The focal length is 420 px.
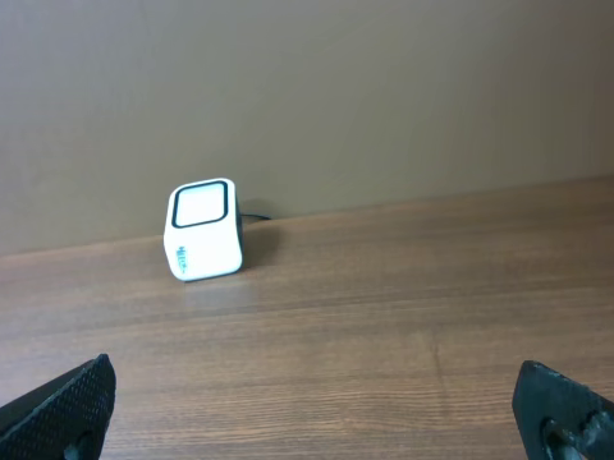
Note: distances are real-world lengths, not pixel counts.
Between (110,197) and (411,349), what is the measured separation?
0.516 meters

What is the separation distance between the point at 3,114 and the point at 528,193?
756mm

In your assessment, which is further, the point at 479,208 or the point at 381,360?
the point at 479,208

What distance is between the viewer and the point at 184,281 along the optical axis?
1.714 ft

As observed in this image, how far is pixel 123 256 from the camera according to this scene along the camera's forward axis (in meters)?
0.622

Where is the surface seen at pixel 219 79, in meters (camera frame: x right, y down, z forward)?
(-0.117, -0.202, 0.557)

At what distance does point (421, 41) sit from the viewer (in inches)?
20.56

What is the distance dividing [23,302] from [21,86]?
29.6 cm

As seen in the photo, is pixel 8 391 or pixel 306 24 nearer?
pixel 8 391

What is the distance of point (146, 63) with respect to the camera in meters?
0.552

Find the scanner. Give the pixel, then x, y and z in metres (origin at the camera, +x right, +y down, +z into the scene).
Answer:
(204, 230), at (-0.123, 0.001, 0.502)

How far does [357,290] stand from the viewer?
1.454ft

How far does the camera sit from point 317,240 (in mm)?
558

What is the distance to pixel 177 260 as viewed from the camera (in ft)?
1.658

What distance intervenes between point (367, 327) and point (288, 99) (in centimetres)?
33.3

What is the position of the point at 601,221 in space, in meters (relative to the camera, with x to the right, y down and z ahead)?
(0.349, -0.010, 0.481)

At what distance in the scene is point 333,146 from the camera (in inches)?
23.31

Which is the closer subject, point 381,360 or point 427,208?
point 381,360
